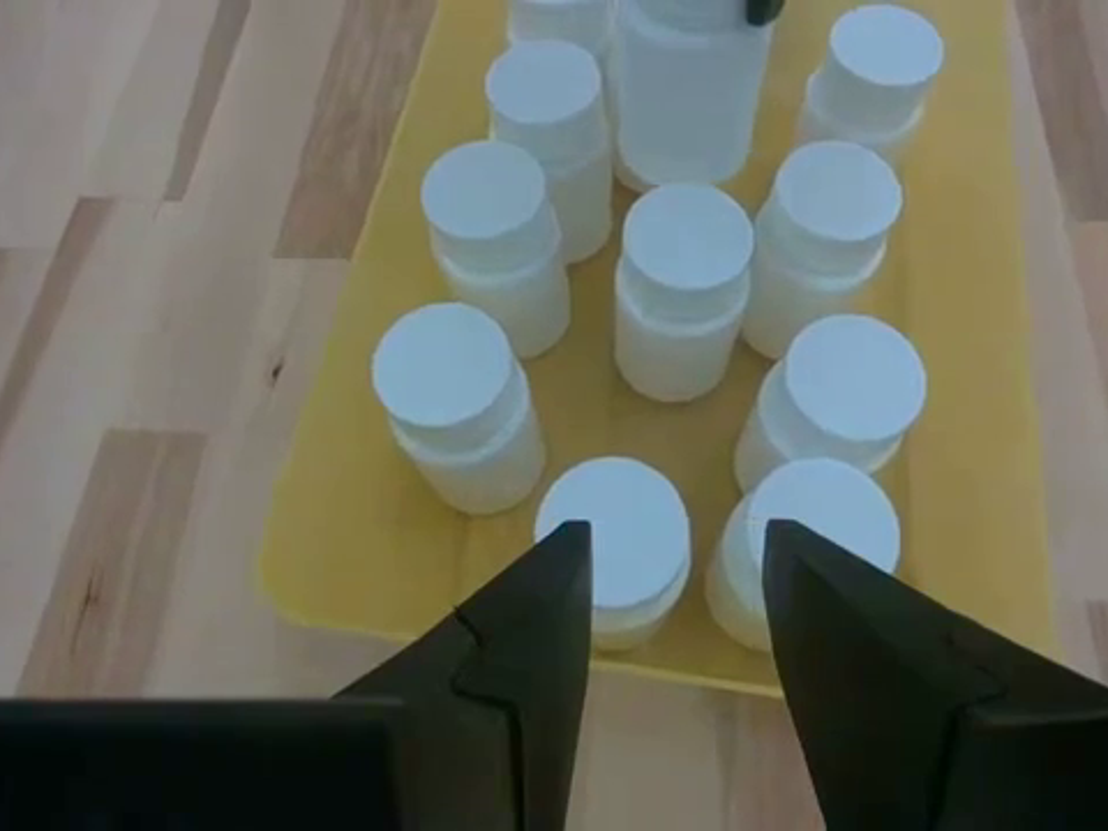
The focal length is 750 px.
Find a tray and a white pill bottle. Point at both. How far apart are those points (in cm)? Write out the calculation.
Tray: pixel (340, 589), depth: about 19.7 cm
White pill bottle: pixel (689, 58), depth: about 19.7 cm
Difference in the image plane: about 16.7 cm
Depth difference = 19.7 - 19.7 = 0.0 cm
Distance = sqrt(difference in the image plane^2 + depth difference^2) = sqrt(16.7^2 + 0.0^2) = 16.7 cm
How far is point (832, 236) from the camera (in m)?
0.205
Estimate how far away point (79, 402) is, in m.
0.267
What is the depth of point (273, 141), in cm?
31.3
